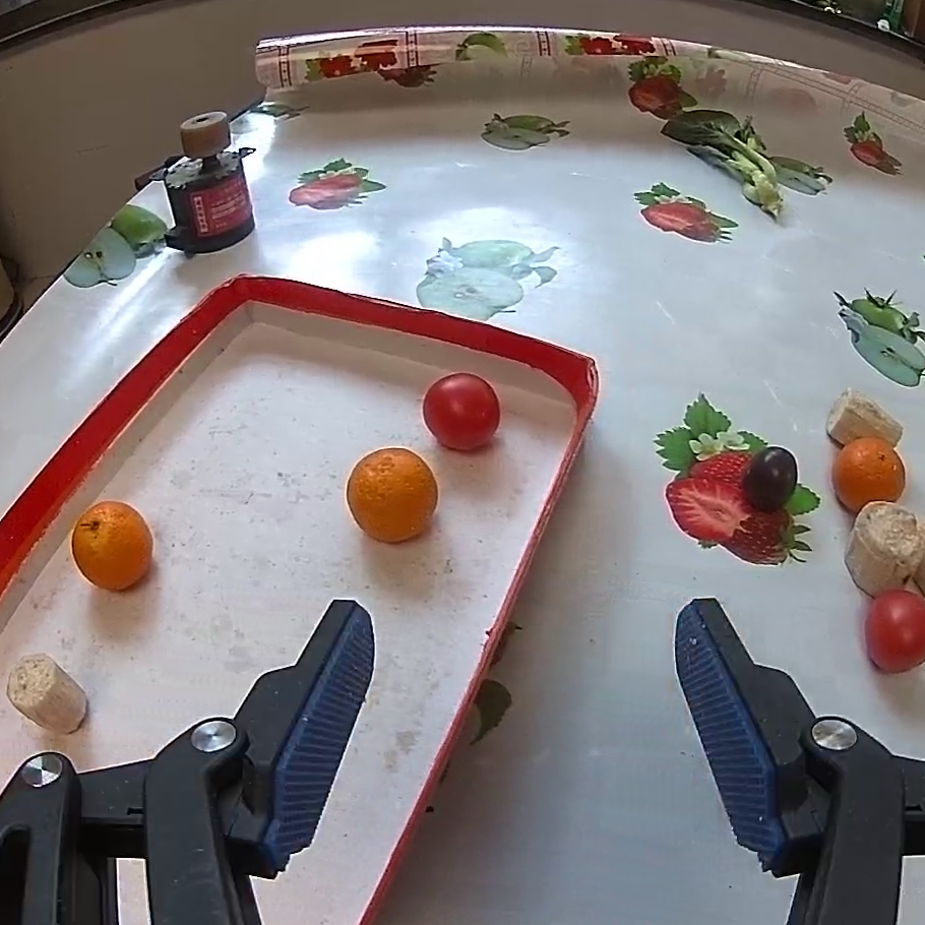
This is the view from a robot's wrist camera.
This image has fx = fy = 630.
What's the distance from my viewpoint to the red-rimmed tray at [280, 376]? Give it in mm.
298 millimetres
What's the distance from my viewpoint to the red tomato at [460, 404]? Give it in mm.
256 millimetres
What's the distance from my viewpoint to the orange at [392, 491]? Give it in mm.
221 millimetres
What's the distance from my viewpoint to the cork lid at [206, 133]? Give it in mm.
327 millimetres
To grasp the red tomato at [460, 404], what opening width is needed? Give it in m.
0.032 metres
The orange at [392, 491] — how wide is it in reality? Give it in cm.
3.3 centimetres
